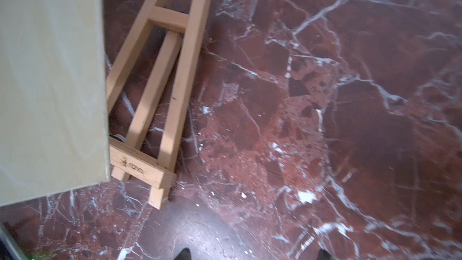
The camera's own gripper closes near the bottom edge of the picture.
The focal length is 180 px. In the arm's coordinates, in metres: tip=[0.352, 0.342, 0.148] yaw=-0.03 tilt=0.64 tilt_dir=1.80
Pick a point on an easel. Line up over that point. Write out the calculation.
Easel: at (156, 97)
Where the gripper would land: (272, 213)
Gap right in the picture ≈ -0.168 m
Gap up in the picture ≈ 0.150 m
Picture right, in the arm's axes = (cos(yaw), sin(yaw)) = (cos(-0.03), sin(-0.03)) = (1.000, -0.030)
Picture up, in the arm's axes = (-sin(yaw), cos(yaw)) = (0.030, 1.000)
Move = gap right × picture right + gap up × picture up = -0.168 × (1.000, -0.030) + 0.150 × (0.030, 1.000) = (-0.164, 0.155) m
Goal = tip + move = (0.352, 0.342) + (-0.164, 0.155) = (0.188, 0.497) m
Length of the move = √((-0.164)² + 0.155²) = 0.226 m
Lined up already (within 0.02 m)? 0.226 ≥ 0.02, so no
